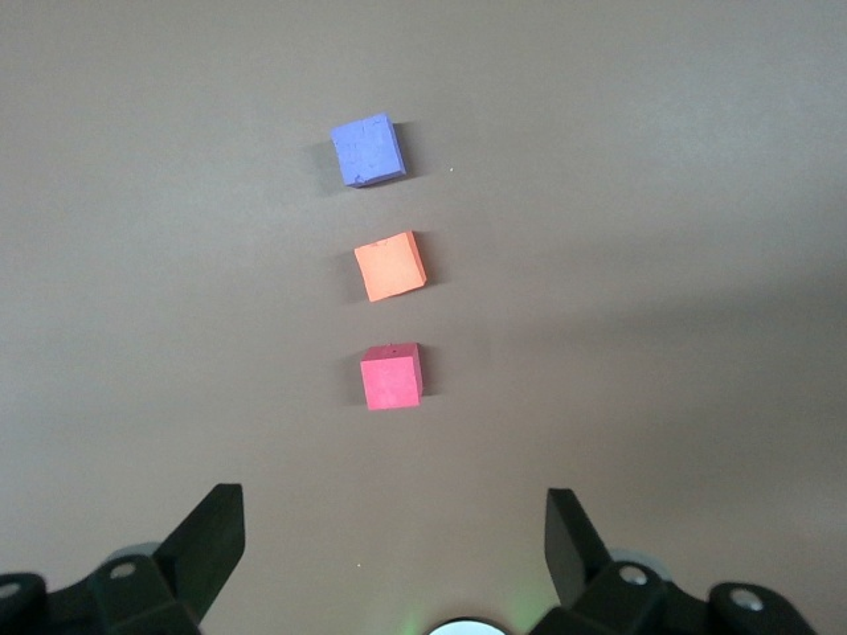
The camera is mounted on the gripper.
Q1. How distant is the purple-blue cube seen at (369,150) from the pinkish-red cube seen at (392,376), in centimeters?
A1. That's roughly 24.4 cm.

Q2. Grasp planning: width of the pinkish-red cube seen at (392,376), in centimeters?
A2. 6.7 cm or so.

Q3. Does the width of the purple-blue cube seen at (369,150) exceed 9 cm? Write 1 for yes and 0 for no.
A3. 0

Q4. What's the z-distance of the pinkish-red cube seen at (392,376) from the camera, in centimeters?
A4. It's 57.8 cm away.

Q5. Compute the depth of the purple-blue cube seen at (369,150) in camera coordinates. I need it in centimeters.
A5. Maybe 52.8 cm.

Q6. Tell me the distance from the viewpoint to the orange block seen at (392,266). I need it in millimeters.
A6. The orange block seen at (392,266) sits about 568 mm away.

